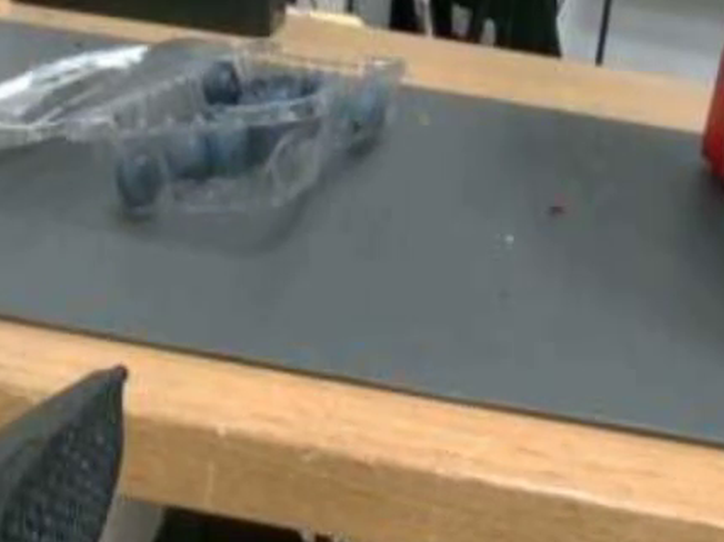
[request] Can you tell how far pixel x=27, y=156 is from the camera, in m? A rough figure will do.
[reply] 0.39 metres
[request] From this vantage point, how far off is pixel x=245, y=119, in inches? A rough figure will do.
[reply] 14 inches
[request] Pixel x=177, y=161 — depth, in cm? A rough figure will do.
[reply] 35 centimetres
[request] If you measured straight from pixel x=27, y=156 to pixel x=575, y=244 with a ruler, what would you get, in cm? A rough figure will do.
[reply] 25 centimetres
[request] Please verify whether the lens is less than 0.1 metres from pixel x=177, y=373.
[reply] no
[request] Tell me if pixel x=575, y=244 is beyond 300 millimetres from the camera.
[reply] yes
